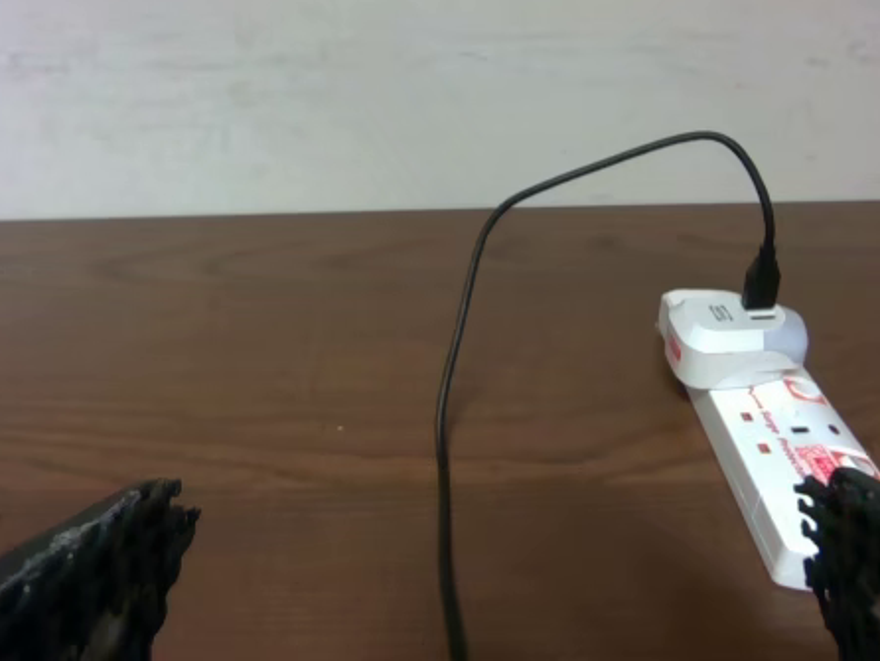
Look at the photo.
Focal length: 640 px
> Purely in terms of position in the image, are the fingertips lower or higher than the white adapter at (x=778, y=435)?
The fingertips are lower in the image.
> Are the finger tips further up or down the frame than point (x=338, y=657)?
The finger tips are further up in the frame.
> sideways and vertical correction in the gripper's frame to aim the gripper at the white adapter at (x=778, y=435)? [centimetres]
You'd move 13.8cm to the right and 10.9cm down.
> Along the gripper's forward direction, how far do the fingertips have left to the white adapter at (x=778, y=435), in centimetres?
17.6cm along the approach axis.
